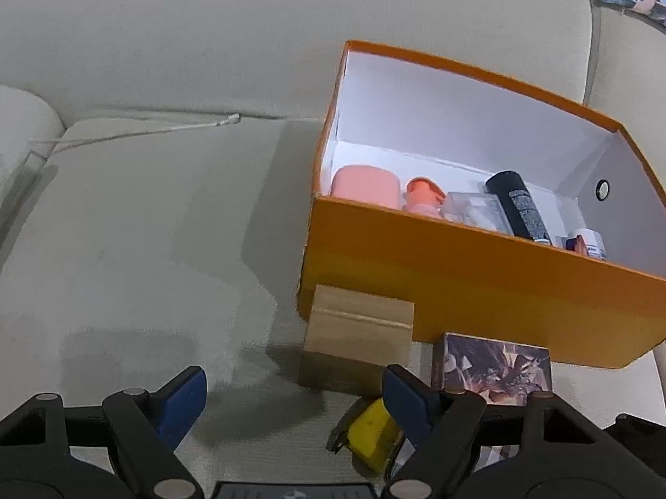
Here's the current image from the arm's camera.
Suppose a camera move to centre the black bottle at 517,203 is too large. Which side of centre will the black bottle at 517,203 end up on, left or right?
A: right B: left
B
Which of the image's two halves, left or right, should you print if you want the black bottle at 517,203 in the print?
A: left B: right
B
